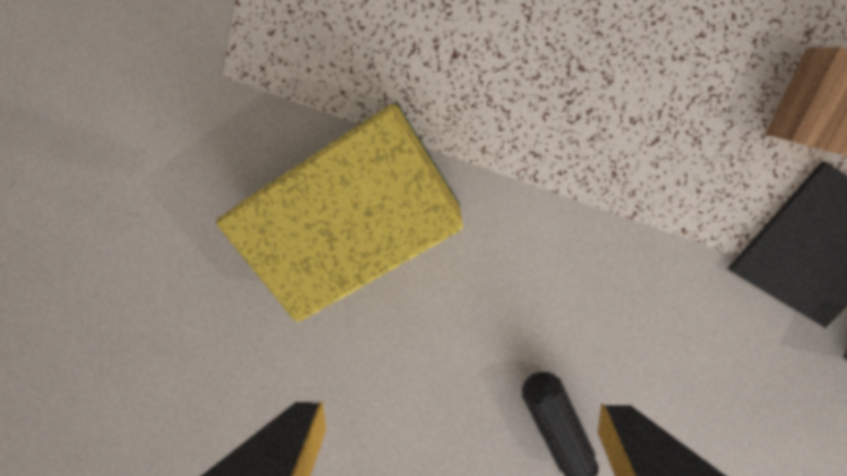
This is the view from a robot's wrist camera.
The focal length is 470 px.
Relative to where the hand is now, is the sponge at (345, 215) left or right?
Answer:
Left
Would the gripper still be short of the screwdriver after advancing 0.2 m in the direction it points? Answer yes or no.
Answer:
No
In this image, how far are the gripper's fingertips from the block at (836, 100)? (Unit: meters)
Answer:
Roughly 0.204 m
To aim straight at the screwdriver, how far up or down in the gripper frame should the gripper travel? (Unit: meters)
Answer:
Down by 0.100 m
